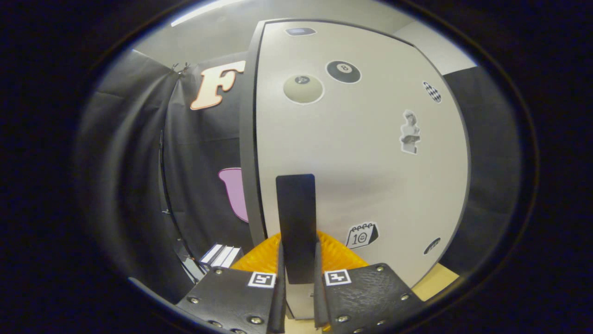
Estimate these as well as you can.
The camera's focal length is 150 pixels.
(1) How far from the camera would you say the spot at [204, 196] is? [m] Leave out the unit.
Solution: 0.61
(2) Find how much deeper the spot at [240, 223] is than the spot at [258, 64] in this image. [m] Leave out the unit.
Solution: 0.48
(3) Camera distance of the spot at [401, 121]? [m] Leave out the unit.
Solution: 0.14
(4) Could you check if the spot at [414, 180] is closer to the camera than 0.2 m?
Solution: yep
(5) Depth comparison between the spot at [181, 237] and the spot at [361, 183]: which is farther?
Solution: spot at [181, 237]
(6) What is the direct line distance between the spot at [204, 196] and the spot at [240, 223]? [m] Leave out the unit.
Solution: 0.23
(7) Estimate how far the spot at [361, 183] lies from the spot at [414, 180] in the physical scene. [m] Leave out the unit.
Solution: 0.08
